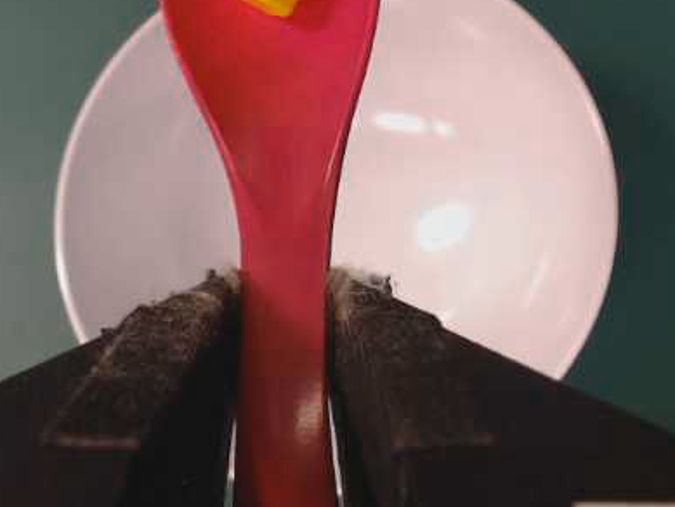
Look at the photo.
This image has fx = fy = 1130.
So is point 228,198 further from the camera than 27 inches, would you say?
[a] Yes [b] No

b

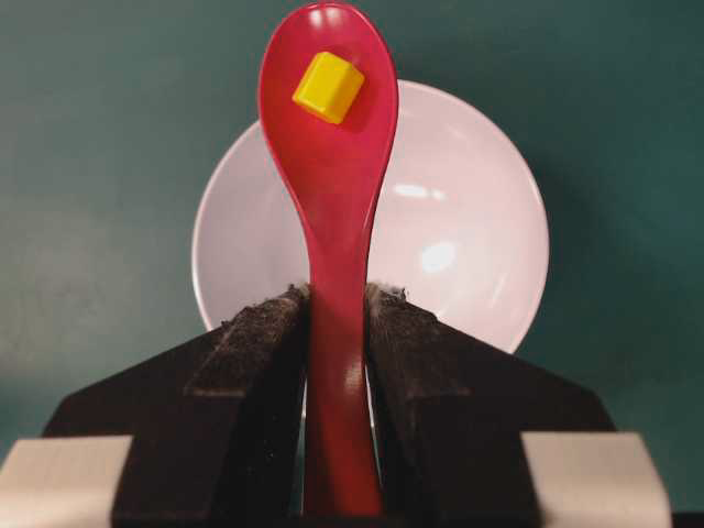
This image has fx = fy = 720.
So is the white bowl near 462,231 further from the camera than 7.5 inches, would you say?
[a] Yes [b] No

a

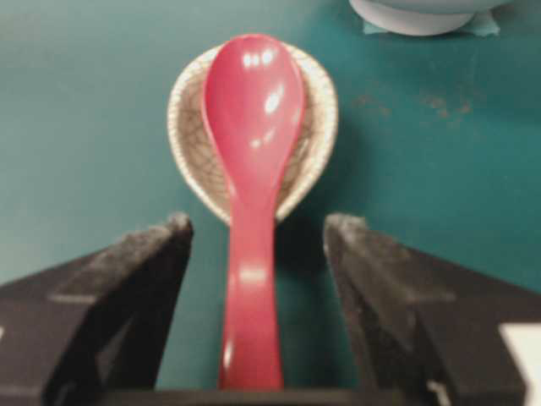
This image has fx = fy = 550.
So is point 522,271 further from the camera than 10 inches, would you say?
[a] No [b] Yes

a

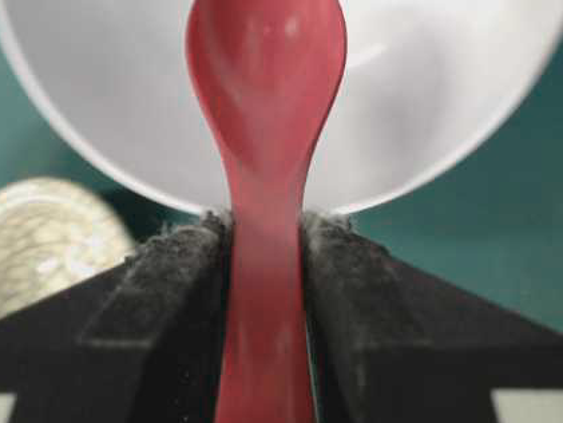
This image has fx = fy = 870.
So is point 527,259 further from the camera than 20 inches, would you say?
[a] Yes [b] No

b

